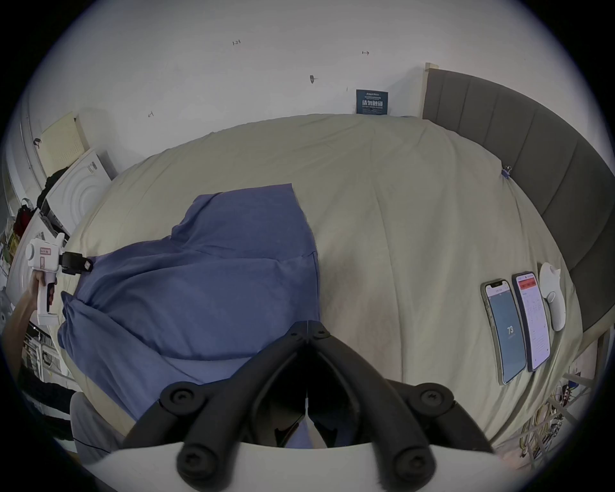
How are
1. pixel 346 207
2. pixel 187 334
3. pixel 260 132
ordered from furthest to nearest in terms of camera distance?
pixel 260 132
pixel 346 207
pixel 187 334

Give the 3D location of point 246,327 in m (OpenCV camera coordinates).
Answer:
(-0.064, 0.085, 0.173)

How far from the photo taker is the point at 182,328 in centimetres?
17.1

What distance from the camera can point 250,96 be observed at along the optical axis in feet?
2.267

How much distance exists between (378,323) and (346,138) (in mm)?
470

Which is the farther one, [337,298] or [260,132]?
[260,132]

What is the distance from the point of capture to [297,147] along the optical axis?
42.3 cm

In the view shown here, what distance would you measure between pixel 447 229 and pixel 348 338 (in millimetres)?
216

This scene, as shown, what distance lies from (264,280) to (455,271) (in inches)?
9.50

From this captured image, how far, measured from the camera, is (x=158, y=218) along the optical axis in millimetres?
308

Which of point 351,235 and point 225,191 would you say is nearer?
point 351,235

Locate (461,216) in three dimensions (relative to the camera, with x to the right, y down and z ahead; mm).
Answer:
(260, -51, 234)

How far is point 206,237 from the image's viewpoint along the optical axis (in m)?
0.243

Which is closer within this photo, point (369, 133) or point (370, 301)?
point (370, 301)

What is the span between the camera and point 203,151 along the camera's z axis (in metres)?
0.535

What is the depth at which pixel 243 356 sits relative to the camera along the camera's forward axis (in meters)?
0.158

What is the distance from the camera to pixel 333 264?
0.695 ft

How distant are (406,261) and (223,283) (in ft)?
0.733

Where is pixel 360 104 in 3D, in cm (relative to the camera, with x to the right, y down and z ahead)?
(27.5, -74.4, 74.1)

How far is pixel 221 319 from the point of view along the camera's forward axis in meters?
0.177

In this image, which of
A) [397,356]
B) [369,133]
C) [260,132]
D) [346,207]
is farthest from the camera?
[260,132]

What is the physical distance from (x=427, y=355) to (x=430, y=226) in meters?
0.180

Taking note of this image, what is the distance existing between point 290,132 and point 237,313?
55.3cm
